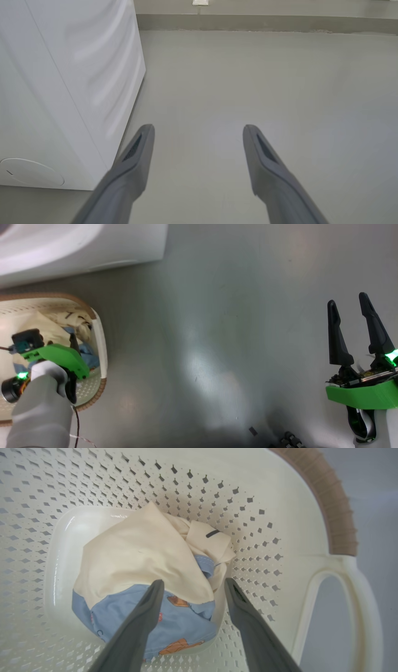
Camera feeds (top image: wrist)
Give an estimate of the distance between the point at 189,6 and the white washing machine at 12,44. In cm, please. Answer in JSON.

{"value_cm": 85.8}

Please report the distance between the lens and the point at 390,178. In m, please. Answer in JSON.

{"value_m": 0.477}

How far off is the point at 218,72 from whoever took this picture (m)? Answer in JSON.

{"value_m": 0.745}

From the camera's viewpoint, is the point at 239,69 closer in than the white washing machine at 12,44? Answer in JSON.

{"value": false}

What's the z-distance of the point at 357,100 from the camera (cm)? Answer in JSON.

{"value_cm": 64.5}

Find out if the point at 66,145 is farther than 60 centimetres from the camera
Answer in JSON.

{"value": false}

